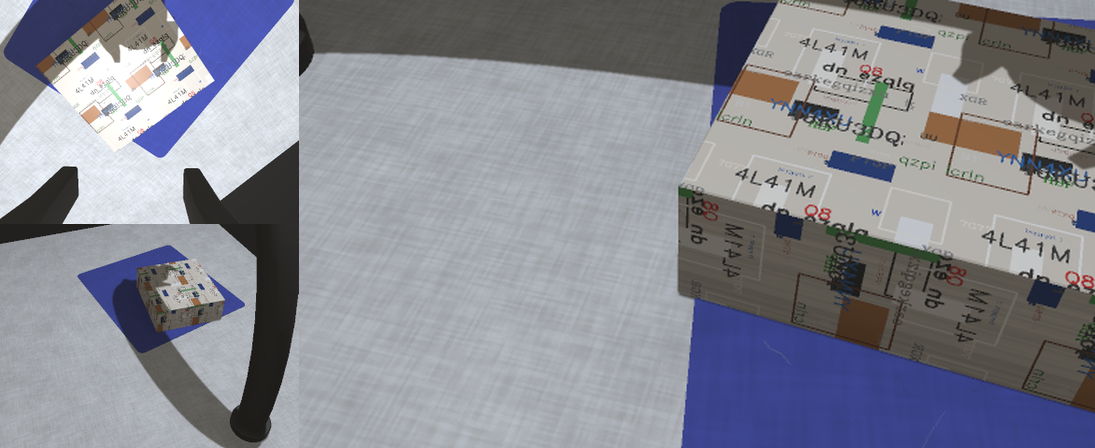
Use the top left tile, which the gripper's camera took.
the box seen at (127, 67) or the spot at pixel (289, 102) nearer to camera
The box seen at (127, 67)
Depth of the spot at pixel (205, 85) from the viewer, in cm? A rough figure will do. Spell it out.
Thirty-eight centimetres
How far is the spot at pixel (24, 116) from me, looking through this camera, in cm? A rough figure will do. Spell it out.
Forty-five centimetres
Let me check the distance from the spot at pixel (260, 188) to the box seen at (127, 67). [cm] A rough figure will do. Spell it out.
One hundred thirty-five centimetres
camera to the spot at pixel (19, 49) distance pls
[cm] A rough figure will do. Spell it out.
Forty-one centimetres
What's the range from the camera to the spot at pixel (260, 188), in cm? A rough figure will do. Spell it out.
One hundred thirty-six centimetres
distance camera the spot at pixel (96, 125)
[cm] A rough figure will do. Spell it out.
Thirty-nine centimetres
